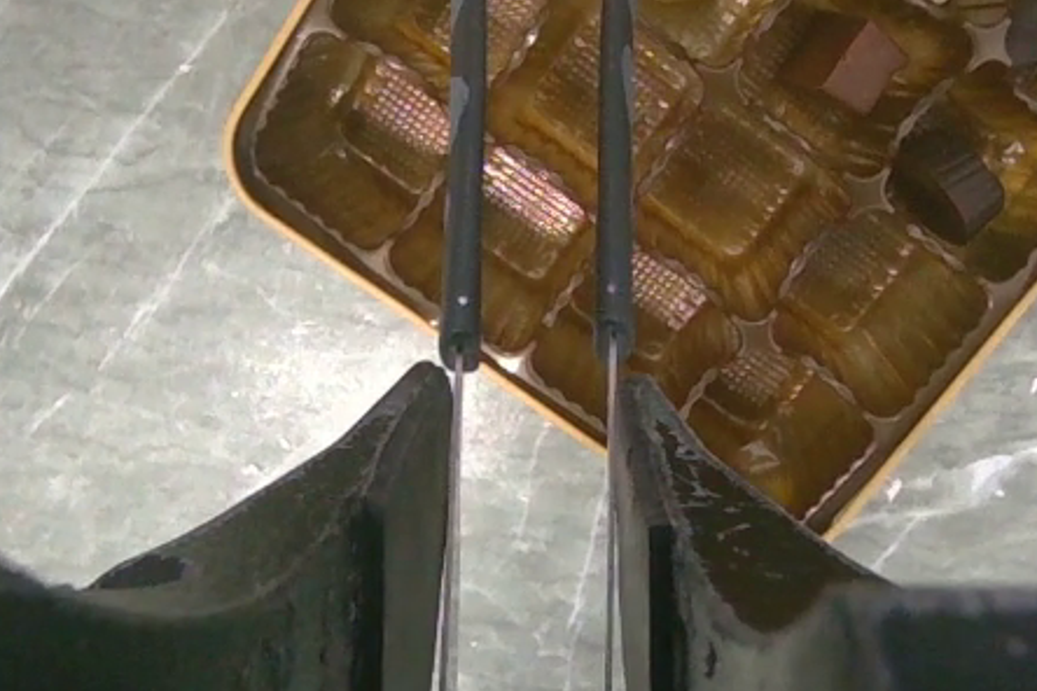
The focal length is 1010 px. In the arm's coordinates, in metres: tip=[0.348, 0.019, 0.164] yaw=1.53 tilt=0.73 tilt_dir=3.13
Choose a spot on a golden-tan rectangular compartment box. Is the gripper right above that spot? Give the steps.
Golden-tan rectangular compartment box: pixel (818, 318)
Spot straight below the gripper: (566, 274)
Gap right in the picture: about 0.062 m
Gap up in the picture: about -0.010 m
Picture right, in the arm's axes = (cos(yaw), sin(yaw)) = (cos(1.53), sin(1.53)) = (0.041, 0.999)
Picture up, in the arm's axes = (-sin(yaw), cos(yaw)) = (-0.999, 0.041)
Move = gap right * picture right + gap up * picture up = 0.062 * (0.041, 0.999) + (-0.010) * (-0.999, 0.041) = (0.013, 0.062) m
Goal = tip + move = (0.348, 0.019) + (0.013, 0.062) = (0.361, 0.081) m
Distance to move = sqrt(0.013^2 + 0.062^2) = 0.063 m
Lined up (within 0.02 m)? 0.063 >= 0.02, so no
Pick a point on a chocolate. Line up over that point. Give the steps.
Chocolate: pixel (942, 185)
Spot straight below the gripper: (566, 274)
Gap right in the picture: about 0.090 m
Gap up in the picture: about 0.024 m
Picture right, in the arm's axes = (cos(yaw), sin(yaw)) = (cos(1.53), sin(1.53)) = (0.041, 0.999)
Picture up, in the arm's axes = (-sin(yaw), cos(yaw)) = (-0.999, 0.041)
Move = gap right * picture right + gap up * picture up = 0.090 * (0.041, 0.999) + 0.024 * (-0.999, 0.041) = (-0.020, 0.091) m
Goal = tip + move = (0.348, 0.019) + (-0.020, 0.091) = (0.328, 0.110) m
Distance to move = sqrt((-0.020)^2 + 0.091^2) = 0.093 m
Lined up to begin with (within 0.02 m)? 0.093 >= 0.02, so no
